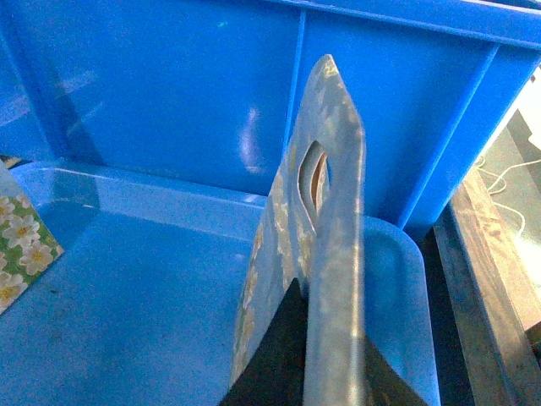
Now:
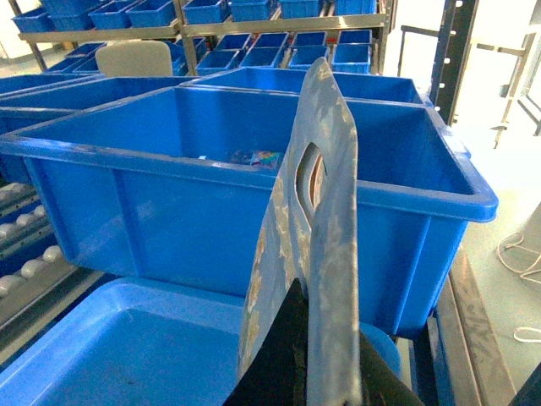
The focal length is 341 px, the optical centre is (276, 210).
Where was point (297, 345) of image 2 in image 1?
on the gripper
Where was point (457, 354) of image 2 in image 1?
[479, 253]
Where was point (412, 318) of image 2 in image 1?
[423, 216]
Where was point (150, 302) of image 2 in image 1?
[81, 192]
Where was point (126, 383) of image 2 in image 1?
[47, 291]
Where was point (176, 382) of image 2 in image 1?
[118, 289]
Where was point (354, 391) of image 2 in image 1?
on the gripper
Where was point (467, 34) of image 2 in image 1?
out of view
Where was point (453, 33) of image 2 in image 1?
out of view
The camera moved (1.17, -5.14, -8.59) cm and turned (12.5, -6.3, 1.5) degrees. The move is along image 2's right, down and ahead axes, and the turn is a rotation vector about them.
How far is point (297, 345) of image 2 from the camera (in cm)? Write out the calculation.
In image 1: it moves with the camera, so can't triangulate
Depth ~ 7.0 cm
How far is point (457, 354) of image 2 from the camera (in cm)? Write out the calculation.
In image 1: (479, 253)
Lens distortion: small
Without the rotation = (479, 253) rotated by (-12.5, 6.3, -1.5) degrees = (549, 332)
Disparity in x = 549 - 457 = 92 px
Pixels from centre = 549 - 276 = 273 px
Depth = (focal length * move right - pixels from centre * move ahead) / disparity = (341 * 1.17 - 273 * (-8.59)) / 92 = (398.97 - (-2345.07)) / 92 = 2744.04 / 92 = 29.8 cm
